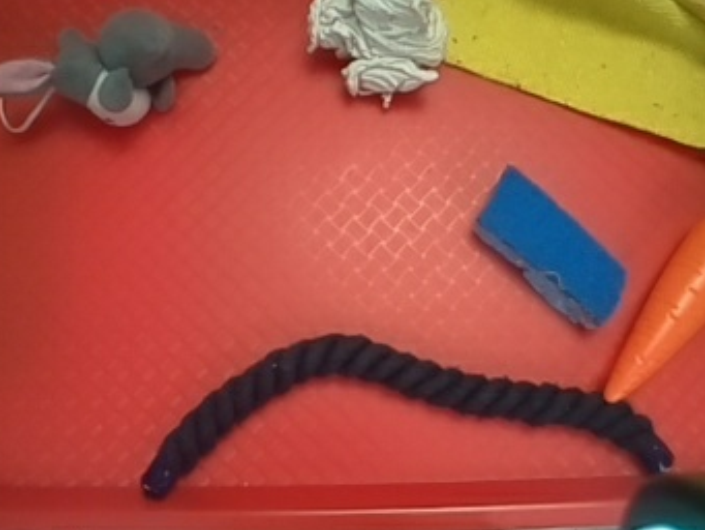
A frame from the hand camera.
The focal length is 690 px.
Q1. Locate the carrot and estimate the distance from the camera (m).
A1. (x=689, y=303), 0.28 m

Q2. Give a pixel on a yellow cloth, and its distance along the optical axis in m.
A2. (x=627, y=25), 0.31 m

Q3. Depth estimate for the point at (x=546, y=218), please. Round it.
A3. 0.29 m

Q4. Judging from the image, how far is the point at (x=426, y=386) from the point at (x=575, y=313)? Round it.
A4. 0.07 m

